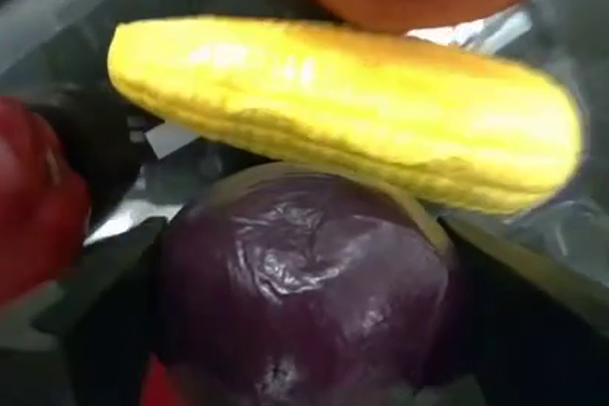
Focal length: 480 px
Prompt: In a y-up frame laid over the photo, is the y component of the offset vector from the dark purple fruit at [304, 288] toward the yellow banana positive or negative?
Response: Positive.

Prompt: Sorting by position in the frame with the lowest in the image listed first, which of the yellow banana or the dark purple fruit at [304, 288] comes first?
Response: The dark purple fruit.

